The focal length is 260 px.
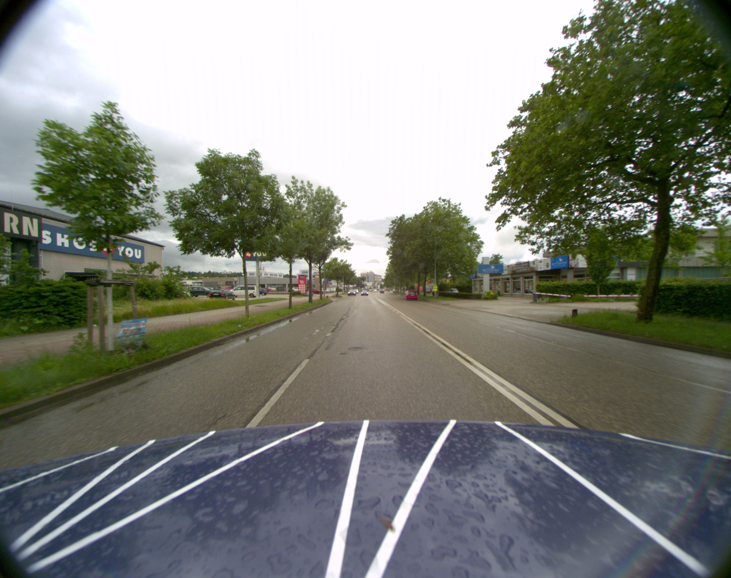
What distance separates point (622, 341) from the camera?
8723 mm

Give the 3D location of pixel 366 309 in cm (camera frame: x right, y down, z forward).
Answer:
(-2, 144, 2068)

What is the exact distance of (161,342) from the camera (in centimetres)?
703

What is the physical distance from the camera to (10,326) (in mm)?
8407

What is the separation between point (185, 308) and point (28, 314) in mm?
7576

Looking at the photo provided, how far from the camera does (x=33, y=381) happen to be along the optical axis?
419 centimetres

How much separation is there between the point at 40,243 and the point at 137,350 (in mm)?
21157

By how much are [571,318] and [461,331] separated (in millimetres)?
6468

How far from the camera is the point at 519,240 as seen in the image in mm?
15056

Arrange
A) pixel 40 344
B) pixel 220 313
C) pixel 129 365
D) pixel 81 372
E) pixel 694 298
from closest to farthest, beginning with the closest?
pixel 81 372 < pixel 129 365 < pixel 40 344 < pixel 694 298 < pixel 220 313

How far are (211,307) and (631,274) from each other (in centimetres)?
4310

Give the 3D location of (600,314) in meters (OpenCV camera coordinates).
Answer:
(10.76, 1.06, 11.81)

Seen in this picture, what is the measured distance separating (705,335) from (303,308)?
19.7 metres

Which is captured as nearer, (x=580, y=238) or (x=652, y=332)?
(x=652, y=332)

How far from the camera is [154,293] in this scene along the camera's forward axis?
18991 mm

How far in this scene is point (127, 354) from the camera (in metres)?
5.69

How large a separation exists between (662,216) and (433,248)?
90.4 feet

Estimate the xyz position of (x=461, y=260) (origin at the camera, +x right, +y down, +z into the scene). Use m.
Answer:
(12.88, -4.36, 35.10)

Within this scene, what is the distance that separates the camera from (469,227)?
3831 centimetres

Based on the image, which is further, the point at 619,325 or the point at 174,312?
the point at 174,312

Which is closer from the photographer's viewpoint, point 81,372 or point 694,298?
point 81,372

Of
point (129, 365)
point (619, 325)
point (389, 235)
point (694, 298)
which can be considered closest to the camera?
point (129, 365)

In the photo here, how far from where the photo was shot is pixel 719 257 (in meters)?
20.3
